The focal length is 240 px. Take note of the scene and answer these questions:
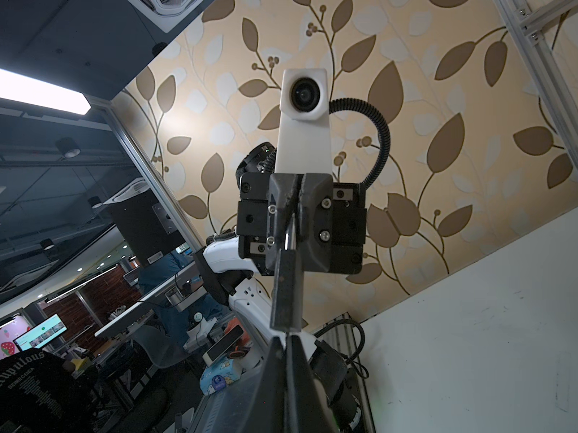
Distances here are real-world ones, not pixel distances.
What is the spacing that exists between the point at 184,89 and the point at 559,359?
974mm

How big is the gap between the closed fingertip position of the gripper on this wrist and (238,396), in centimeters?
82.8

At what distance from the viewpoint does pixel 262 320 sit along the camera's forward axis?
480 mm

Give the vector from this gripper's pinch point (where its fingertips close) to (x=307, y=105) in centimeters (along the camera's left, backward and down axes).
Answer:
(-1.6, -8.1, -12.5)

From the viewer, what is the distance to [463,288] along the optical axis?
598 millimetres

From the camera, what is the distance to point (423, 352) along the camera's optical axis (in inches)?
20.41

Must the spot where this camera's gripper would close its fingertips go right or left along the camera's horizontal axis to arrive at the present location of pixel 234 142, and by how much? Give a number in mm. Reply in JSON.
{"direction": "left", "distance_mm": 160}

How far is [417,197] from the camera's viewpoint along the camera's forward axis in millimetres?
703

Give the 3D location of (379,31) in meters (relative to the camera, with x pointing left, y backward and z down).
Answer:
(-0.237, -0.633, -0.460)

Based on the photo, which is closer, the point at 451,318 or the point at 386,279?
the point at 451,318

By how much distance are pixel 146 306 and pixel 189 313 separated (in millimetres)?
609

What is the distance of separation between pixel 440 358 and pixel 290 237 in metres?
0.540

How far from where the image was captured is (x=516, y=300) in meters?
0.493

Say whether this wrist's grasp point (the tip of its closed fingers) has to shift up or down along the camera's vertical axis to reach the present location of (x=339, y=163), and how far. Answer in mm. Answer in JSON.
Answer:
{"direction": "up", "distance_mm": 193}

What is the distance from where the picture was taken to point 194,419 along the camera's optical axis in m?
0.788

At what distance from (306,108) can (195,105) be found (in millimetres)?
660

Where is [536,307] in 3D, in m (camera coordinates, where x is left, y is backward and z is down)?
(-0.459, -0.459, 0.159)

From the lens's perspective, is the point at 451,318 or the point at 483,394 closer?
the point at 483,394

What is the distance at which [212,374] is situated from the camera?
839 millimetres

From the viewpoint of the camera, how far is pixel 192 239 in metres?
0.785

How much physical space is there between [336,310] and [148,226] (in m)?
0.701

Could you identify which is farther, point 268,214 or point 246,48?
point 246,48

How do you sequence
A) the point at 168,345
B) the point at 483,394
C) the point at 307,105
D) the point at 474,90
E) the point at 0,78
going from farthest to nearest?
the point at 168,345, the point at 474,90, the point at 0,78, the point at 483,394, the point at 307,105

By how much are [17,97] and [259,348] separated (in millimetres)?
857

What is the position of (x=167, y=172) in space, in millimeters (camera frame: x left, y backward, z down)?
(388, -769, -134)

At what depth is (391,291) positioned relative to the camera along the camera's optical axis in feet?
2.496

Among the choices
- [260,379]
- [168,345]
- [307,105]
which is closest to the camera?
[260,379]
